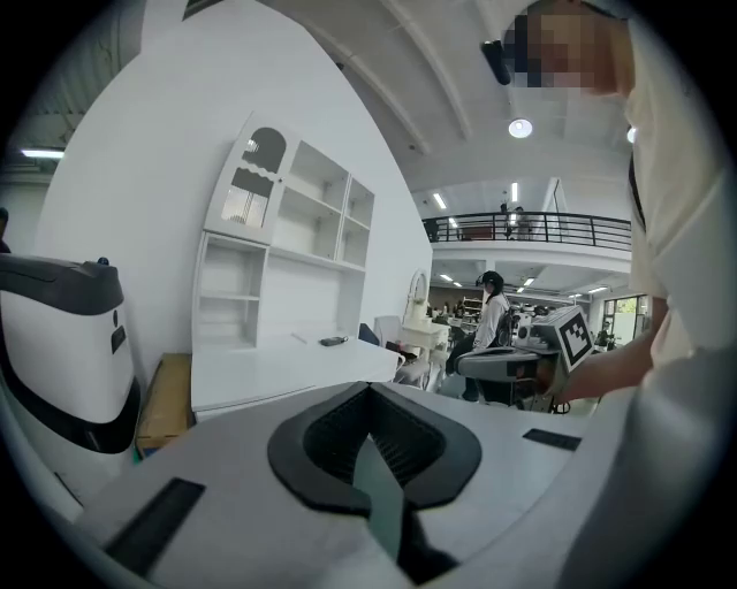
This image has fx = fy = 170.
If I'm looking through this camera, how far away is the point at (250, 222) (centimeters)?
I'd say 64.3 centimeters.
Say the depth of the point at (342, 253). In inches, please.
Roughly 54.1 inches from the viewpoint.
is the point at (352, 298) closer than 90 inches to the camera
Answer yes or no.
Yes
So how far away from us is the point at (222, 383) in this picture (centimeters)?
It's about 41.5 centimeters away.
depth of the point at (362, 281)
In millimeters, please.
It's about 1280 millimeters away.
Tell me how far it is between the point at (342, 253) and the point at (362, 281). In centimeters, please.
roughly 29.9 centimeters
